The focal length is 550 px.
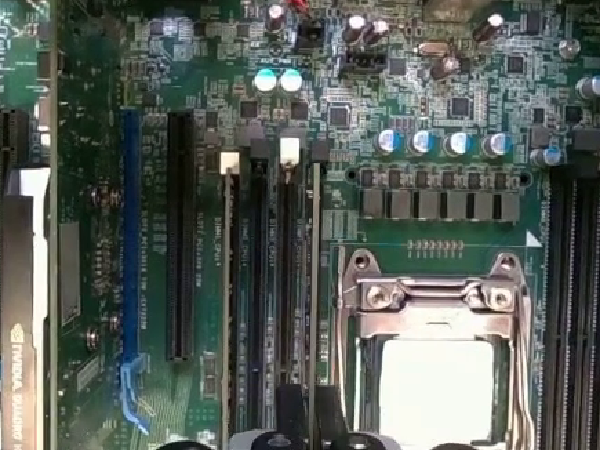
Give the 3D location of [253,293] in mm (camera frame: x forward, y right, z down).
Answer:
(199, -17, 25)

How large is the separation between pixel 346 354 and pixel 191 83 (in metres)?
0.116

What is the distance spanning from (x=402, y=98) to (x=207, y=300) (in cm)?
10.5

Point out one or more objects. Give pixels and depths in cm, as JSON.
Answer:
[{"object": "motherboard", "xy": [101, 174], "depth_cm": 16.2}, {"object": "processor socket", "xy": [432, 341], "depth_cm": 20.3}]

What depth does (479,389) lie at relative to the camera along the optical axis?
8.06 inches

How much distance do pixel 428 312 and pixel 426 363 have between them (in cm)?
1.9

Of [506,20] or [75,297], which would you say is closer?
[75,297]

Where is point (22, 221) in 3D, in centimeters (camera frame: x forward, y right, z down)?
(12.8, -6.8, -0.1)

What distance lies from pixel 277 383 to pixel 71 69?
0.425 feet

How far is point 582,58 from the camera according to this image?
21.4 cm

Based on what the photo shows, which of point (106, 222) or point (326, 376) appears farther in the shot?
point (326, 376)

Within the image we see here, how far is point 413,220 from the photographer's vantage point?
0.207 metres

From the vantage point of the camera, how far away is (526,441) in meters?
0.211

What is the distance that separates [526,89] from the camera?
21.1 cm

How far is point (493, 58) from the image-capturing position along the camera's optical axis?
21.0cm

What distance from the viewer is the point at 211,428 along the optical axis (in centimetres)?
20.3

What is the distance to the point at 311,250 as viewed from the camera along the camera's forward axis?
20.1 centimetres

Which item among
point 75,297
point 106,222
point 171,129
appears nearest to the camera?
point 75,297
